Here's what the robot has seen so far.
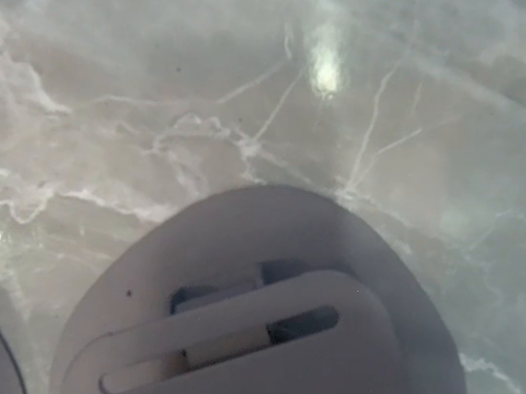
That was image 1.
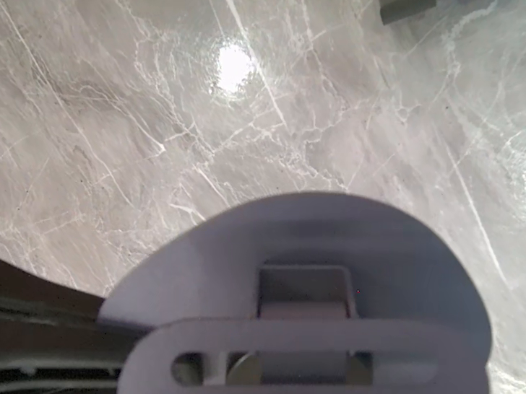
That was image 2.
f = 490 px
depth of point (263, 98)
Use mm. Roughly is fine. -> 252
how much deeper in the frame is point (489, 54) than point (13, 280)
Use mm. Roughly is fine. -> 109
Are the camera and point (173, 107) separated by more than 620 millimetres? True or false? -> False
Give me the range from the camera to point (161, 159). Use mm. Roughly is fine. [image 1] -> 104
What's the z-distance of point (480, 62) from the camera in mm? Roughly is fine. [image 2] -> 214
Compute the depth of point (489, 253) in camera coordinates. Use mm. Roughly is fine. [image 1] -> 99
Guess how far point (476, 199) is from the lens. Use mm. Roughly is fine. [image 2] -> 218
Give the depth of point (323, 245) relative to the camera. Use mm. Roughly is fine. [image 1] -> 100
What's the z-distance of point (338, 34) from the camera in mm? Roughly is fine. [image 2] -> 236
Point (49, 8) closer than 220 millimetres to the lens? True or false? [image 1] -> True
